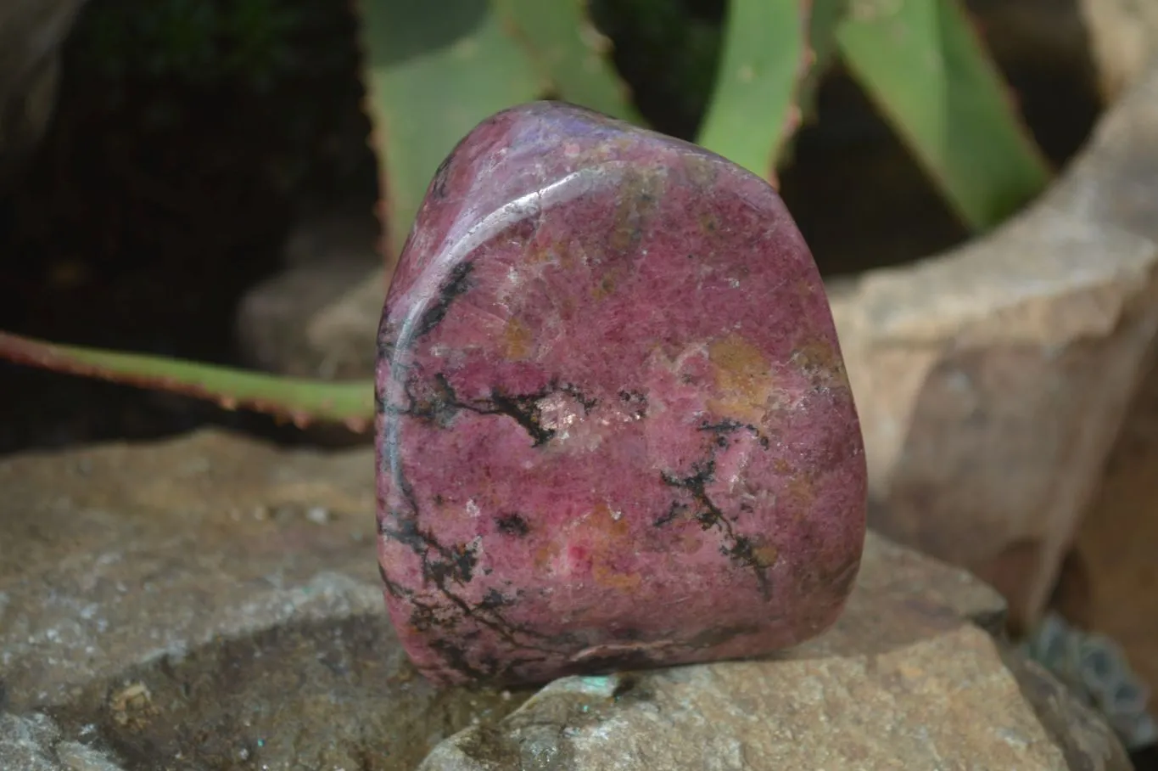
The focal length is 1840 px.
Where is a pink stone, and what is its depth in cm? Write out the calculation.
Location: (608, 413)
Endpoints: (571, 107), (636, 668)
Span in pixels = sqrt((636 - 571)^2 + (668 - 107)^2) = 565 px
Physical span ≈ 10.0 cm
Distance = focal length * physical span / span in pixels = 1840 * 10.0 / 565 = 32.6 cm
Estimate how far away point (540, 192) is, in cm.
31.4
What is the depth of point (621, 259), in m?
0.318
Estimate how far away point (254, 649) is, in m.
0.364
